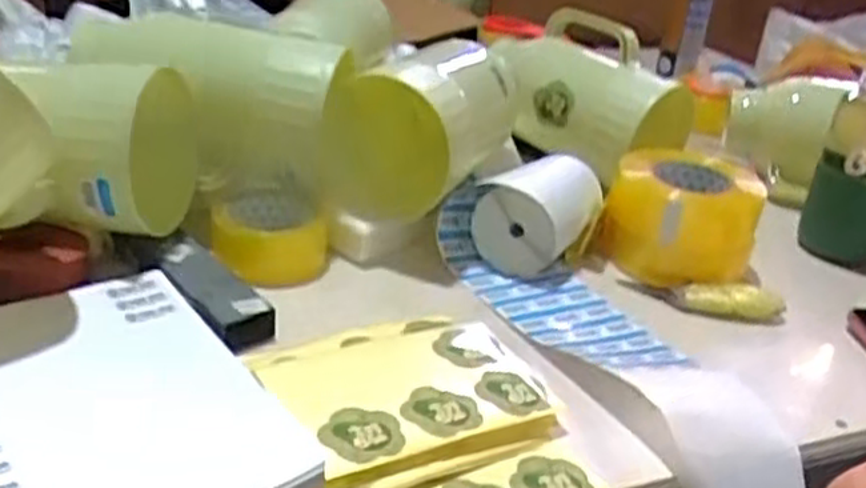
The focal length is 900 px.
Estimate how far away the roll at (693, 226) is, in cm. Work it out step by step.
Opposite edges: (603, 212), (762, 211)
Actual span ≈ 15.7 cm
Span in the image = sqrt((762 - 603)^2 + (212 - 211)^2) = 159 px
Distance = focal length * actual span / span in the image = 900 * 15.7 / 159 = 88.9 cm
